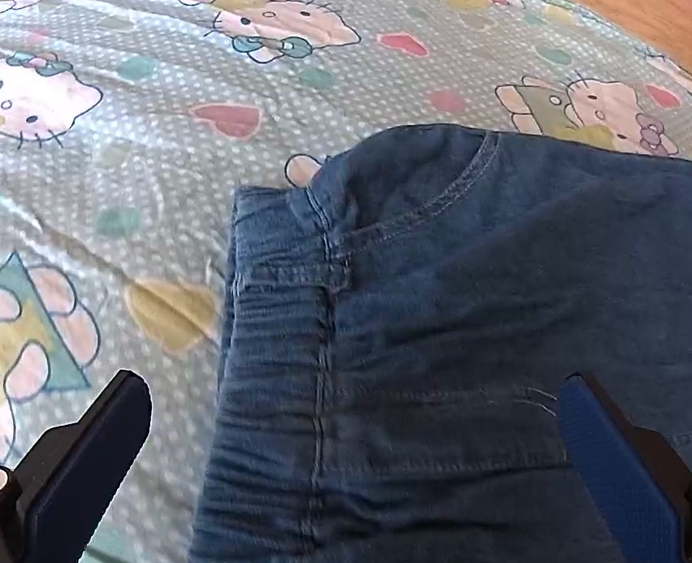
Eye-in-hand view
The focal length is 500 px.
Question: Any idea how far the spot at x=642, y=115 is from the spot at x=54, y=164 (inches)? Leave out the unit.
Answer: 14.6

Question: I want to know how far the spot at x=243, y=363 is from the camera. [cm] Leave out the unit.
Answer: 16.4

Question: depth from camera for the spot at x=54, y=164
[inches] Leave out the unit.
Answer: 8.5

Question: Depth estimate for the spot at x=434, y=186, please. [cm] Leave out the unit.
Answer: 21.3

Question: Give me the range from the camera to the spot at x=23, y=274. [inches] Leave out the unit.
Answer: 7.1

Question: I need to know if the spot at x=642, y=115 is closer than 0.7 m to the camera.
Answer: yes

